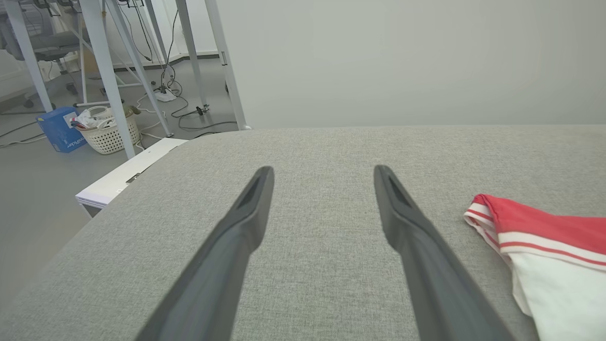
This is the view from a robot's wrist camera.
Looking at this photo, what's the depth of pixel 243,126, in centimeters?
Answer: about 77 centimeters
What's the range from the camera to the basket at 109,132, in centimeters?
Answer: about 122 centimeters
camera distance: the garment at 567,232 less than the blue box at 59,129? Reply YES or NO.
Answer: YES
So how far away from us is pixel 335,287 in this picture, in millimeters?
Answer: about 207 millimeters
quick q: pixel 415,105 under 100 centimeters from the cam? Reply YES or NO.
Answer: YES
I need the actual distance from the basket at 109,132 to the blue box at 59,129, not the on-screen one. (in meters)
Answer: about 0.35 meters
